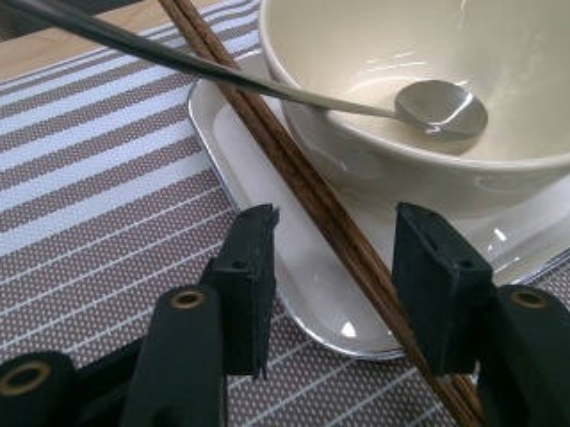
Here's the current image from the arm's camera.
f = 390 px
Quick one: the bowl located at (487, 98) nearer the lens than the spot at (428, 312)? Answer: no
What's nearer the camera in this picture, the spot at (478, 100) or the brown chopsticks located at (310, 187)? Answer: Measured from the camera, the closer of the spot at (478, 100) and the brown chopsticks located at (310, 187) is the brown chopsticks located at (310, 187).
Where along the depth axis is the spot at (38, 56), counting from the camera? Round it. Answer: In this image, the depth of the spot at (38, 56) is roughly 26 centimetres.
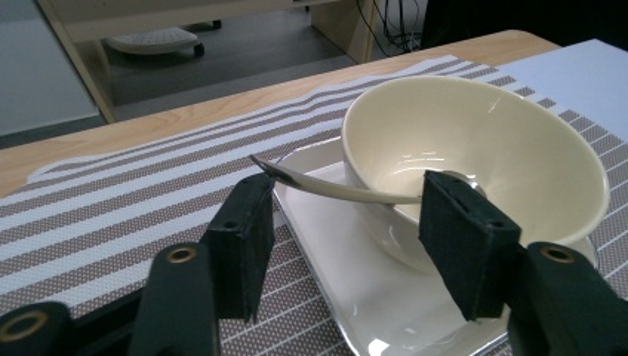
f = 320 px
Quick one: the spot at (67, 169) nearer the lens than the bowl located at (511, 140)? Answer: no
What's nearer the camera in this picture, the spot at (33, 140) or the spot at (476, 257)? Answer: Measured from the camera, the closer of the spot at (33, 140) and the spot at (476, 257) is the spot at (476, 257).
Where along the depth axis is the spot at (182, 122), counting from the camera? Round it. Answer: In this image, the depth of the spot at (182, 122) is roughly 30 centimetres.
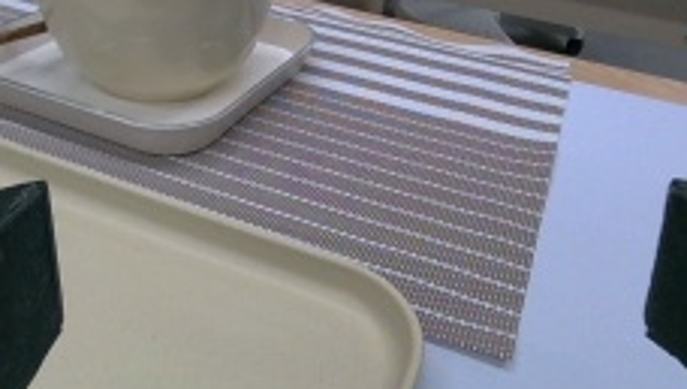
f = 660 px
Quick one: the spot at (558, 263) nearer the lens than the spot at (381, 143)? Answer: yes
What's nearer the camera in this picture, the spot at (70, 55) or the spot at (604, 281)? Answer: Measured from the camera, the closer of the spot at (70, 55) and the spot at (604, 281) is the spot at (604, 281).
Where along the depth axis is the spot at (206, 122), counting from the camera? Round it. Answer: In this image, the depth of the spot at (206, 122) is roughly 28 centimetres.
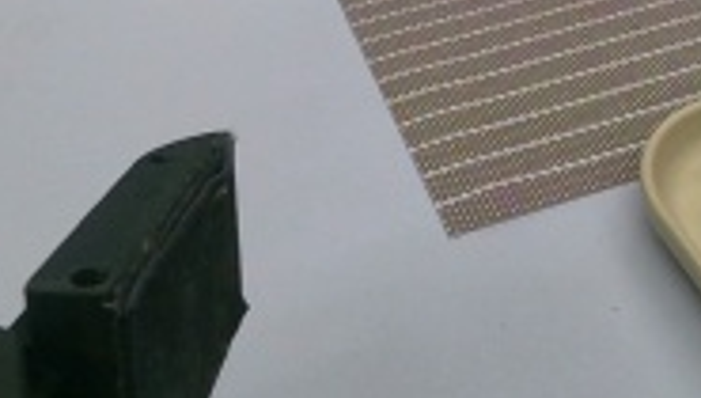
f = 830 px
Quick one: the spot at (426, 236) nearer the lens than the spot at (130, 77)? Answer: yes
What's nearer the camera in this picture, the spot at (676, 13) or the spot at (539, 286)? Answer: Measured from the camera, the closer of the spot at (676, 13) and the spot at (539, 286) is the spot at (539, 286).
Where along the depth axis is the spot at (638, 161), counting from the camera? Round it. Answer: In this image, the depth of the spot at (638, 161) is roughly 23 centimetres.
